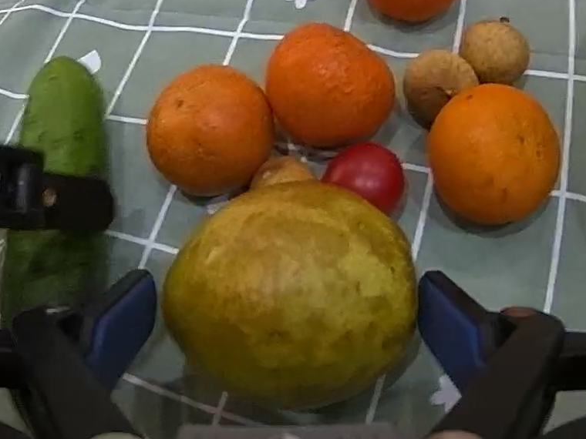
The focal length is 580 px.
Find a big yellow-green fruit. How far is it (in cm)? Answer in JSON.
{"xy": [292, 296], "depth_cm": 11.6}
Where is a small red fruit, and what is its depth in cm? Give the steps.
Location: (365, 173)
Endpoints: (337, 155), (405, 191)
Apparent size = √((405 - 337)² + (191 - 155)²) = 77 px
Actual size ≈ 2.4 cm
Depth = focal length × actual size / apparent size = 580 × 2.4 / 77 = 18.1 cm
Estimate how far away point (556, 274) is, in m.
0.168
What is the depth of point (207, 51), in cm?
24.6
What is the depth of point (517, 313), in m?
0.097
